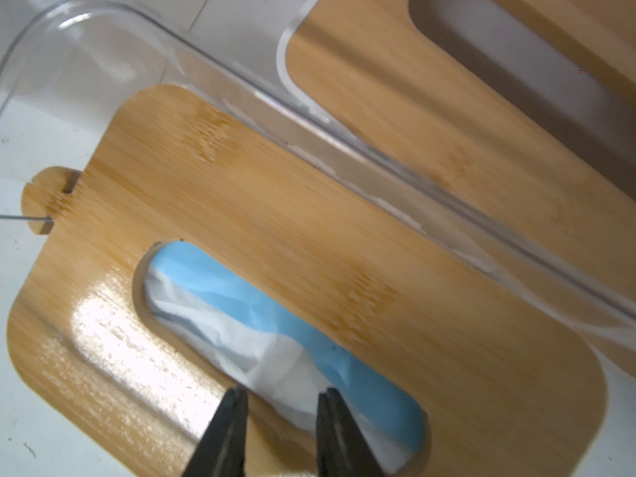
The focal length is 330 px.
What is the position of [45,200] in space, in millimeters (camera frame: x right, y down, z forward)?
(-95, -12, 101)

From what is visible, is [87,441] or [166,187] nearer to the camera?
[166,187]

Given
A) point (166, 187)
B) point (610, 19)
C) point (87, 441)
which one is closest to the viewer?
point (166, 187)

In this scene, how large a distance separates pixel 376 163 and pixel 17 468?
0.824 ft

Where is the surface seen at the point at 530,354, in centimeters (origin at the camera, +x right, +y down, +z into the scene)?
(5.9, 3.0, 10.4)

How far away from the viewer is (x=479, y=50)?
176 millimetres

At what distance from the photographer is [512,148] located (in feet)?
0.400

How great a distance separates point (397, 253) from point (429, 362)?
31mm

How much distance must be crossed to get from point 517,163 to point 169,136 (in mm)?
119

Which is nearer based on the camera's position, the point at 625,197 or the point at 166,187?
the point at 166,187

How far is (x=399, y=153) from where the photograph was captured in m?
0.121

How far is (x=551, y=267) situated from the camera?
12.4 cm

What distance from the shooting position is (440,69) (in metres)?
0.121

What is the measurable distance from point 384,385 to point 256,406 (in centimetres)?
4.0

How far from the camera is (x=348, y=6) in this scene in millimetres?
120

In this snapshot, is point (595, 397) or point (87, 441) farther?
point (87, 441)

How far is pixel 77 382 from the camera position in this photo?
10.3 centimetres

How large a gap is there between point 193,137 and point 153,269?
0.145ft

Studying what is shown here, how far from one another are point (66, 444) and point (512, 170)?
25.3 centimetres

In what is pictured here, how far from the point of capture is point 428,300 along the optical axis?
0.104m

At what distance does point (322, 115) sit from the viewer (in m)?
0.119

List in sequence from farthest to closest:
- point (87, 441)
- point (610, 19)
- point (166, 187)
point (87, 441) → point (610, 19) → point (166, 187)

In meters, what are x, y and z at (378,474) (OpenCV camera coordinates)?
(0.011, 0.043, 0.068)
